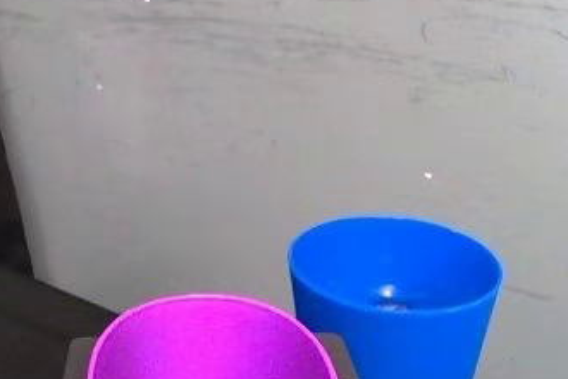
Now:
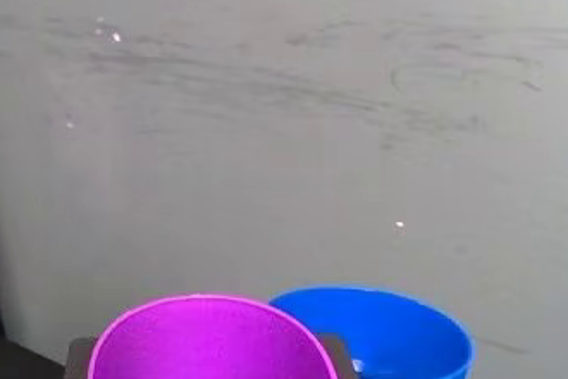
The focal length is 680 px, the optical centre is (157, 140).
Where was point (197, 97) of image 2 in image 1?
[226, 55]
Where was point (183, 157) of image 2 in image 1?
[212, 115]
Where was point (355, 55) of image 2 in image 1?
[385, 9]
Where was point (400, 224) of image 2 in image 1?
[428, 176]
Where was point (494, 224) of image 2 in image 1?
[523, 174]
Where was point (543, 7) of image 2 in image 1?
out of view
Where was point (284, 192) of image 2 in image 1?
[314, 147]
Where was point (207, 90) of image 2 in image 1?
[237, 48]
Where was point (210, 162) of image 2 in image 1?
[240, 120]
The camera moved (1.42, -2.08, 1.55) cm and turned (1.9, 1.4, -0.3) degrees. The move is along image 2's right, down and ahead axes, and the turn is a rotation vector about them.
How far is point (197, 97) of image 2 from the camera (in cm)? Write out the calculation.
In image 1: (226, 55)
Lens distortion: small
Without the rotation = (226, 55) rotated by (-1.9, -1.4, 0.3) degrees = (209, 78)
Disparity in y = 78 − 97 = -19 px
Pixels from centre = 78 − 140 = -62 px
Depth = (focal length × move down − pixels from centre × move ahead) / disparity = (680 × (-2.08) − (-62) × 1.55) / (-19) = (-1414.4 − (-96.1)) / (-19) = -1318.3 / (-19) = 69.4 cm
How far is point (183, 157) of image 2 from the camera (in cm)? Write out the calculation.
In image 1: (212, 115)
Lens distortion: small
Without the rotation = (212, 115) rotated by (-1.9, -1.4, 0.3) degrees = (195, 138)
Disparity in y = 138 − 157 = -19 px
Pixels from centre = 138 − 140 = -2 px
Depth = (focal length × move down − pixels from centre × move ahead) / disparity = (680 × (-2.08) − (-2) × 1.55) / (-19) = (-1414.4 − (-3.1)) / (-19) = -1411.3 / (-19) = 74.3 cm
